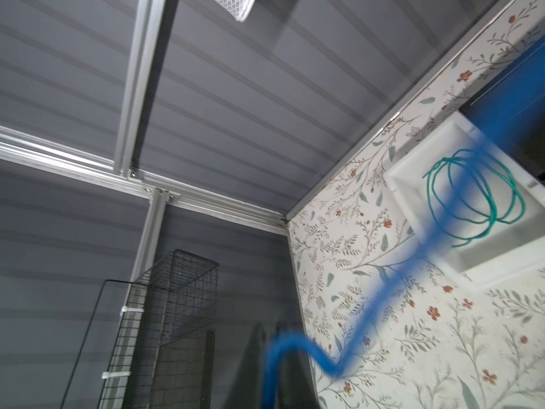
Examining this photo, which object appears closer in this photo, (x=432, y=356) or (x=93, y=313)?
(x=432, y=356)

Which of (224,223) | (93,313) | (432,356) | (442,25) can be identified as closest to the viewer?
(432,356)

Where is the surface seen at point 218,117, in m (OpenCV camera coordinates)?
(-0.115, -0.170, 0.482)

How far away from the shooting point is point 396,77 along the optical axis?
466 mm

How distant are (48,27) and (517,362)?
2.439ft

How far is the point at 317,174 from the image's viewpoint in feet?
2.121

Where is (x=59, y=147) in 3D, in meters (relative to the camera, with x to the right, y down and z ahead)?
(-0.453, -0.114, 0.480)

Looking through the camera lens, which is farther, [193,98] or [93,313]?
[193,98]

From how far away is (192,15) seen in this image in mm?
350

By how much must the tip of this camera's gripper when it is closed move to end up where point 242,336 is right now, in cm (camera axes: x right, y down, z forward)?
(-6.5, 22.5, 41.7)

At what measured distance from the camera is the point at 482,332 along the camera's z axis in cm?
29.1

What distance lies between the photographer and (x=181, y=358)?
73 mm

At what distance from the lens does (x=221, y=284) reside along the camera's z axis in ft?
1.810

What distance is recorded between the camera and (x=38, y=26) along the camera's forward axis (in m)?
0.337

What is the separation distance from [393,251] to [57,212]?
2.109 feet

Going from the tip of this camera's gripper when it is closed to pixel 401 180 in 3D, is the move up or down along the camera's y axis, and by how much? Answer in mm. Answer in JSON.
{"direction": "up", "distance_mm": 86}

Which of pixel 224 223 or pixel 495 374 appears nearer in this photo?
pixel 495 374

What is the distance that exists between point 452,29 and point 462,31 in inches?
0.88

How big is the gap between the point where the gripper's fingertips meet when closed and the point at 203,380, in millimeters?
278

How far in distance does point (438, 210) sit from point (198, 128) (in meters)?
0.467

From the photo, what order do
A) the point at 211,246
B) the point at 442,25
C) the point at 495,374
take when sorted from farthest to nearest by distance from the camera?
the point at 211,246 > the point at 442,25 > the point at 495,374

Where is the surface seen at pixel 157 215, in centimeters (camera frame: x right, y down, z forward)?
(-26.9, 2.4, 53.4)

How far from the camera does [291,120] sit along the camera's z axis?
1.671ft

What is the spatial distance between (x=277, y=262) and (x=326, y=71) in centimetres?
47.6

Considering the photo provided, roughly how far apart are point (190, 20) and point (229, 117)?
166 millimetres

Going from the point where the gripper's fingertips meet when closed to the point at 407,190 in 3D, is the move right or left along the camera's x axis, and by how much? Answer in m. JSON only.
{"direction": "right", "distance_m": 0.211}

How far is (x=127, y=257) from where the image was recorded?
468mm
